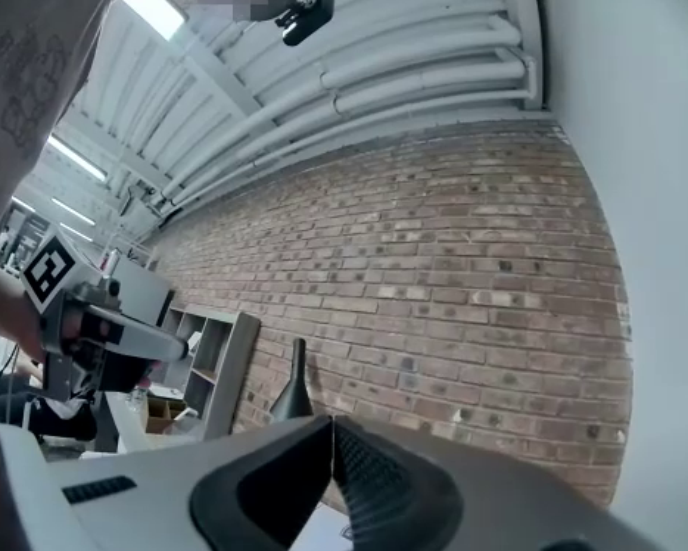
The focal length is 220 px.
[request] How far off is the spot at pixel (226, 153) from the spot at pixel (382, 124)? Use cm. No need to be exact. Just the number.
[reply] 136
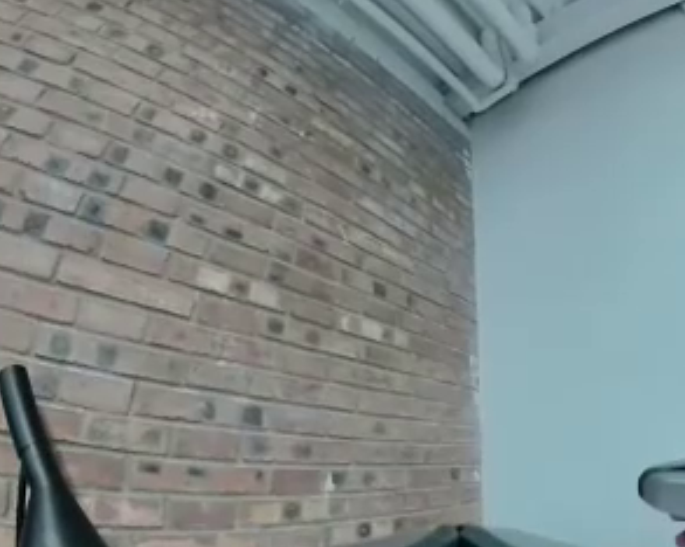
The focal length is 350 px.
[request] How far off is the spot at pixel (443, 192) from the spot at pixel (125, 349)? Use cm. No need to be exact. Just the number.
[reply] 110
